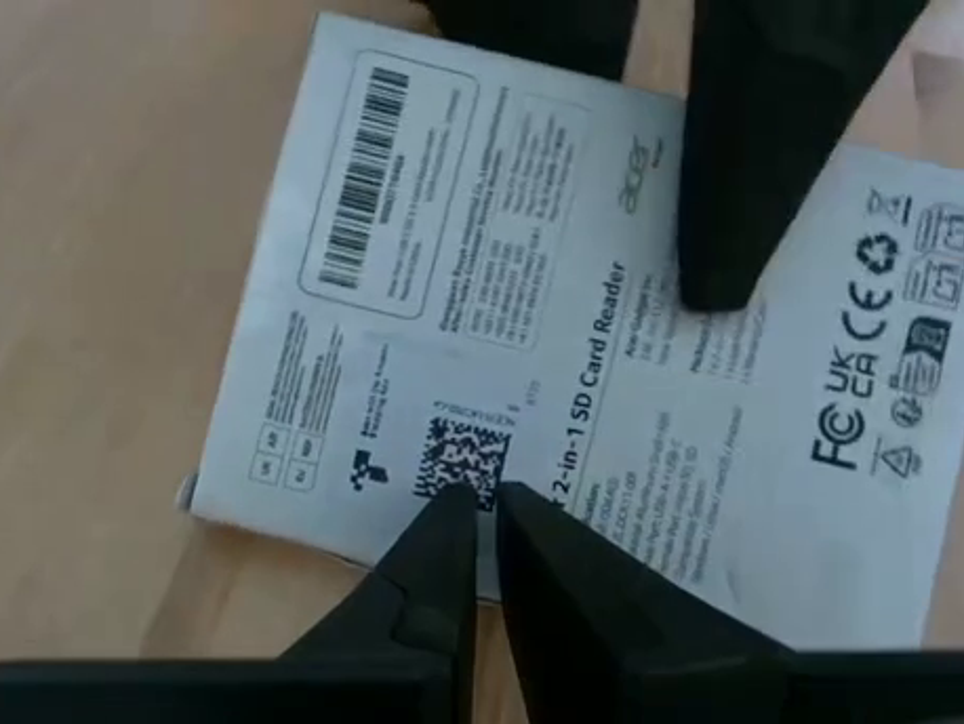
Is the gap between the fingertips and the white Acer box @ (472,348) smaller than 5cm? Yes
